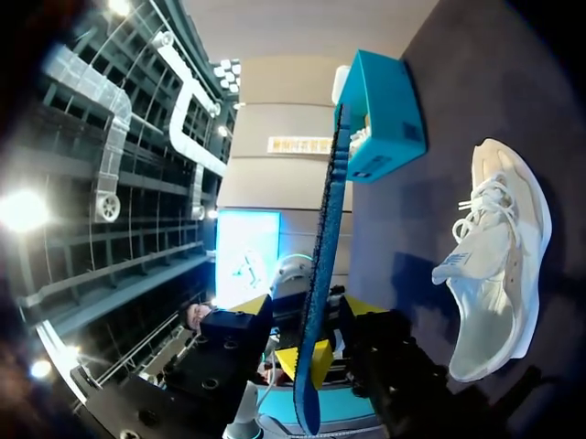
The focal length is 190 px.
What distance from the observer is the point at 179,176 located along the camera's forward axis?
5248mm

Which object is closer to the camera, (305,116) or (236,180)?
(236,180)

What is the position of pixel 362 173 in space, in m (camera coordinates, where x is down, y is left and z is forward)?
(-0.163, -0.177, 0.576)

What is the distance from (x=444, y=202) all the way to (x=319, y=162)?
2010 millimetres

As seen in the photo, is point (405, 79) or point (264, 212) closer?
point (405, 79)

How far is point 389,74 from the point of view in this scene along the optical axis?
338mm

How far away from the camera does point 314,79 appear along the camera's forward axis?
1826 mm

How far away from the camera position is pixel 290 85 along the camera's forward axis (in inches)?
76.38

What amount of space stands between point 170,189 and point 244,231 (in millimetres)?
5033

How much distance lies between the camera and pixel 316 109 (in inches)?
87.50

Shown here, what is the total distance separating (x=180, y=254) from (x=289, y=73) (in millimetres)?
6398

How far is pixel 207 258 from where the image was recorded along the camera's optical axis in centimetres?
616.3

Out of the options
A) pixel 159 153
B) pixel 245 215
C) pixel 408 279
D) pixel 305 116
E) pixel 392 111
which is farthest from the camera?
pixel 159 153

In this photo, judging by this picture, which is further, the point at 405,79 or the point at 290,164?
the point at 290,164

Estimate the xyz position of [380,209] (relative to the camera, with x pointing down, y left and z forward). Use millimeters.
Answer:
(-50, -247, 605)

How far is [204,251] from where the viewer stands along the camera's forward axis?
6401 mm

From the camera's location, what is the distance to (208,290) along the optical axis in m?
6.441

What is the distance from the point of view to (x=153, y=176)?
415.2 centimetres

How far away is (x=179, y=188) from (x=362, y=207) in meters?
6.434

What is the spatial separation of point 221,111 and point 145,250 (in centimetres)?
526.4

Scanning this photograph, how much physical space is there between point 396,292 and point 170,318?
6998 mm

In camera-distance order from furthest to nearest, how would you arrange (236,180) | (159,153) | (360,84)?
(159,153) → (236,180) → (360,84)

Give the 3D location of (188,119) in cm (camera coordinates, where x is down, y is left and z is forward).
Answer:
(-334.3, 371.8, 458.2)
